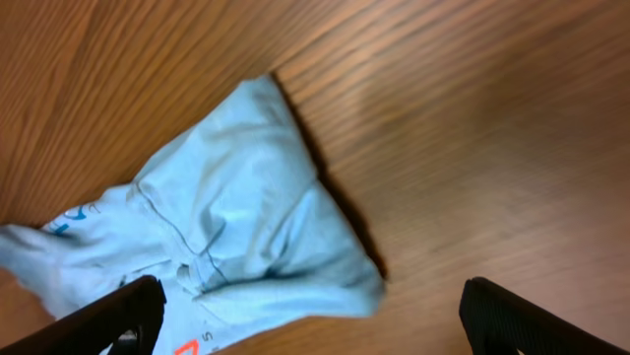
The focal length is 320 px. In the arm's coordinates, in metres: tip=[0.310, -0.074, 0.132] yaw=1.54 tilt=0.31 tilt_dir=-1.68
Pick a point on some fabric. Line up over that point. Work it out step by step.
Fabric: at (223, 222)
Going straight down, the gripper lands at: (375, 152)
Gap right in the image: about -0.116 m
Gap up in the image: about -0.068 m
Image right, in the arm's axes = (cos(yaw), sin(yaw)) = (cos(1.54), sin(1.54)) = (0.031, 1.000)
Image up, in the arm's axes = (-sin(yaw), cos(yaw)) = (-1.000, 0.031)
Move = gap right * image right + gap up * image up = -0.116 * (0.031, 1.000) + (-0.068) * (-1.000, 0.031) = (0.064, -0.118) m
Target = tip + move = (0.310, -0.074) + (0.064, -0.118) = (0.374, -0.192) m
Length of the move = sqrt(0.064^2 + (-0.118)^2) = 0.134 m
Lined up already (within 0.02 m)? 0.134 >= 0.02, so no
